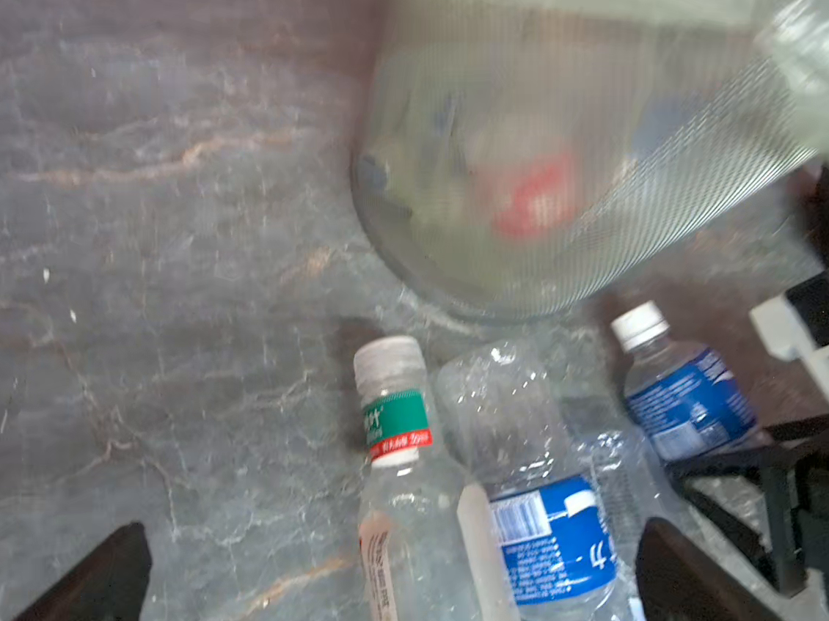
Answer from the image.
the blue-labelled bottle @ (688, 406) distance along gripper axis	0.171 meters
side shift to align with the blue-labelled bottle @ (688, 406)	right by 0.182 meters
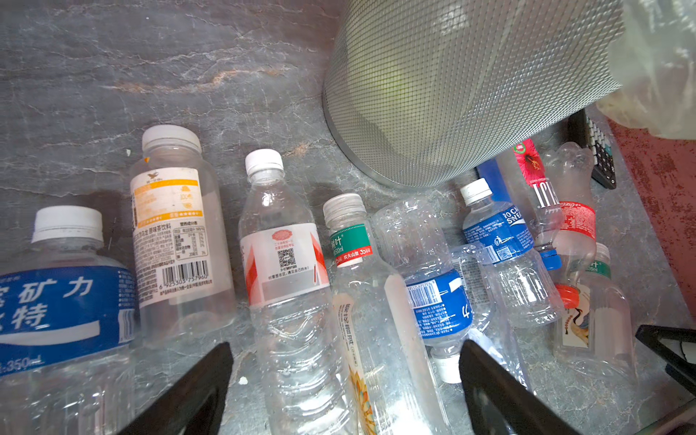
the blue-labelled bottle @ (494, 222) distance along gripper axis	0.180 meters
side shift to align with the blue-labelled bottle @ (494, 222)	right by 0.169 meters
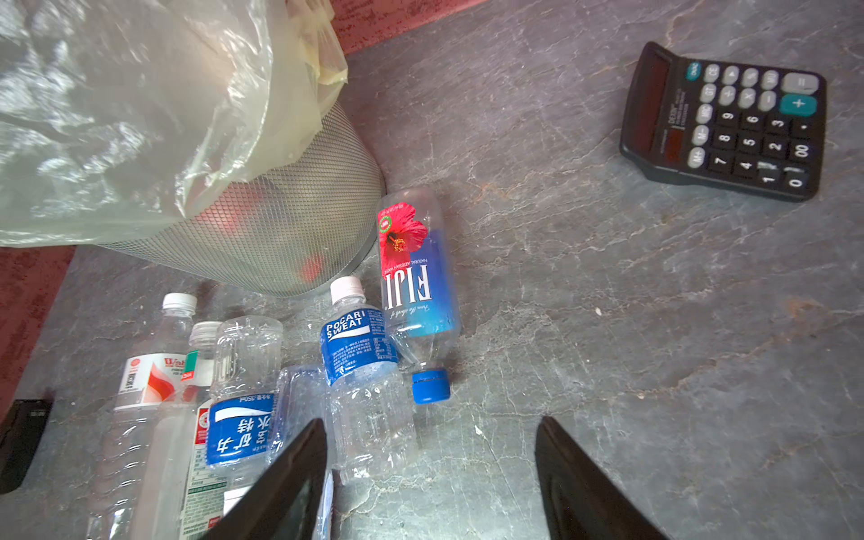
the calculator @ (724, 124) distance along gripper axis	0.218 meters
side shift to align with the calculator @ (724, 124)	right by 0.250 meters
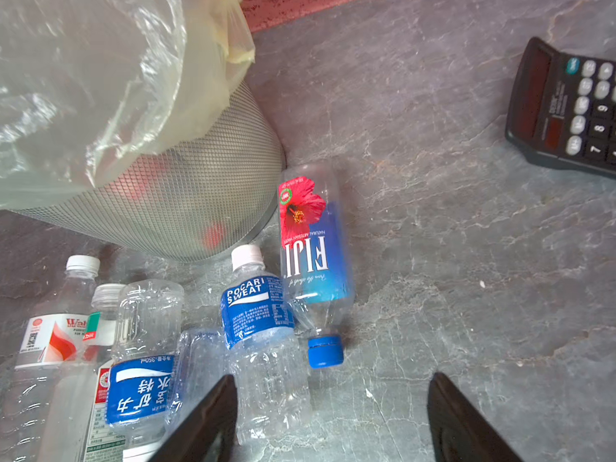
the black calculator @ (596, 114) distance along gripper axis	0.220 meters
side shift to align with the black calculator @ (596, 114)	right by 0.247 meters
